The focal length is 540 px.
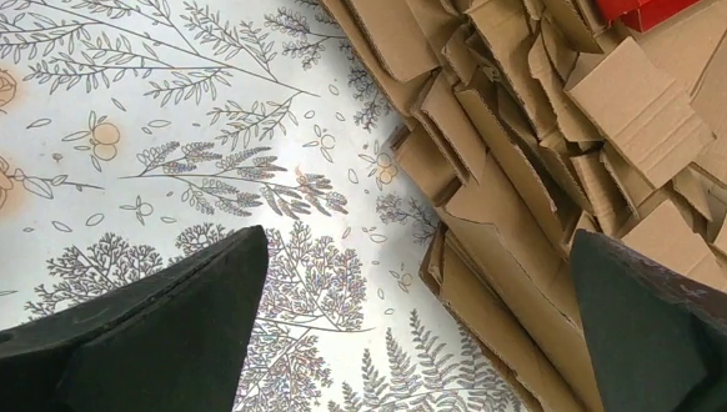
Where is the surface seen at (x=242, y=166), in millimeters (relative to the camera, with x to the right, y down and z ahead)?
(-59, -20, 275)

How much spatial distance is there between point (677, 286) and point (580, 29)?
0.857 feet

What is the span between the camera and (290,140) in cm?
28.7

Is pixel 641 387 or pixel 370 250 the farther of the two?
pixel 370 250

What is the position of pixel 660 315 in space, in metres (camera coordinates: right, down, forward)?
(0.053, 0.020, 0.091)

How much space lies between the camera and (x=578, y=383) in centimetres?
30.4

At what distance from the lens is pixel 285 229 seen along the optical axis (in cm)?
28.6

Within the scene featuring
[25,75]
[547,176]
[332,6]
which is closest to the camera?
[25,75]

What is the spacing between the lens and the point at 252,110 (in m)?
0.277

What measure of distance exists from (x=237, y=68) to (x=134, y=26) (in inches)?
1.90

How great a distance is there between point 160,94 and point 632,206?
27.4 cm

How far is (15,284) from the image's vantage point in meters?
0.231

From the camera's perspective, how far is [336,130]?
0.982 feet

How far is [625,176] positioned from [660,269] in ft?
0.814

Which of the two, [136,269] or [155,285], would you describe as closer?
[155,285]

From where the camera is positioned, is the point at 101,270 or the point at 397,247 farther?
the point at 397,247

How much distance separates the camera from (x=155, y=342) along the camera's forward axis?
0.096 meters

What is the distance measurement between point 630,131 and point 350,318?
19.9 centimetres

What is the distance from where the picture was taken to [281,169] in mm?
285

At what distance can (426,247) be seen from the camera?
0.329m

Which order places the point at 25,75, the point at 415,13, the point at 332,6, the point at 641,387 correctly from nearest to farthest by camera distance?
the point at 641,387
the point at 25,75
the point at 332,6
the point at 415,13

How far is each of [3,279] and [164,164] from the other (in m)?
0.075

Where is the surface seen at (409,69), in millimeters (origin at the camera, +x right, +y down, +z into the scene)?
(25, -73, 283)
